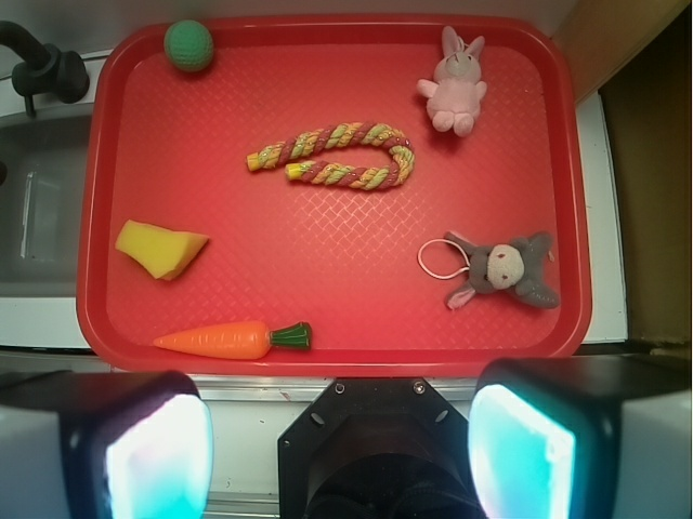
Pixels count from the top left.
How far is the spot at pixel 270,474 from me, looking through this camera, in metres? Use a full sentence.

The spot at pixel 270,474 appears at a camera distance of 0.279 m.

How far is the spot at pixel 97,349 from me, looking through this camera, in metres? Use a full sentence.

The spot at pixel 97,349 appears at a camera distance of 0.275 m.

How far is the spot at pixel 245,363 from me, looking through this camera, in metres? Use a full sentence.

The spot at pixel 245,363 appears at a camera distance of 0.274 m.

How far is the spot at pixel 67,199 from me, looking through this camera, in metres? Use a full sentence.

The spot at pixel 67,199 appears at a camera distance of 0.305 m.

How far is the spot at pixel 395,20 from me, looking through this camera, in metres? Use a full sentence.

The spot at pixel 395,20 appears at a camera distance of 0.302 m.

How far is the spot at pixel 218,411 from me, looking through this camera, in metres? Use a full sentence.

The spot at pixel 218,411 appears at a camera distance of 0.284 m.

